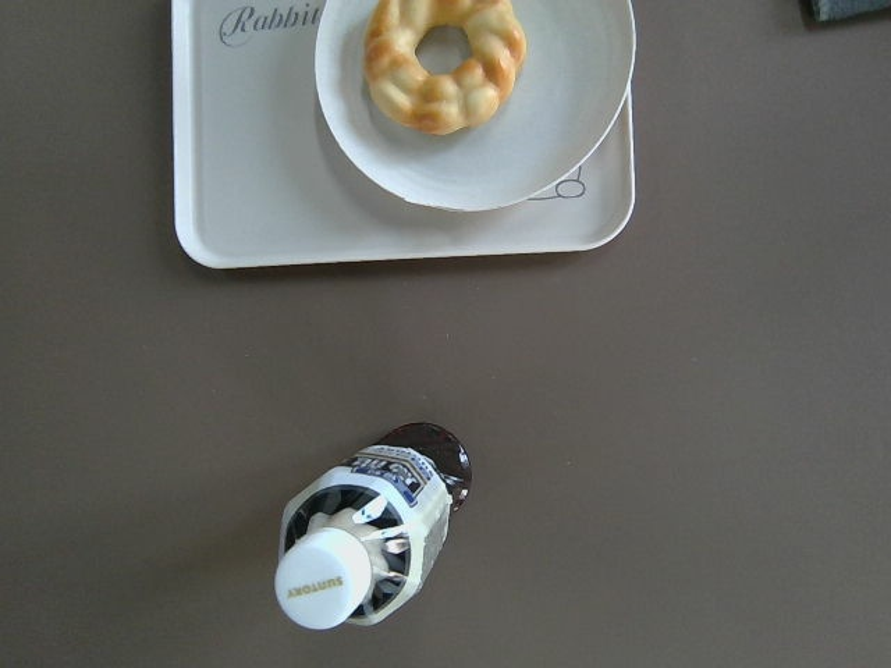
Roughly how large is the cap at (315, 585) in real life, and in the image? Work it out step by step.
Physical span: about 3.3 cm
Endpoints: (289, 617), (356, 539)
Span in the image = sqrt((356 - 289)^2 + (617 - 539)^2) = 103 px
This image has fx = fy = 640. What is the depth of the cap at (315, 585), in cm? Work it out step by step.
Distance = focal length * physical span / span in the image = 640 * 3.3 / 103 = 20.5 cm
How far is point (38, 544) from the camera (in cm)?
46.6
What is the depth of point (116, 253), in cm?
46.3
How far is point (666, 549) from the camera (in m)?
0.401
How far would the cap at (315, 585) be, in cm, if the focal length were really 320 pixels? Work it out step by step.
Distance = focal length * physical span / span in the image = 320 * 3.3 / 103 = 10.3 cm
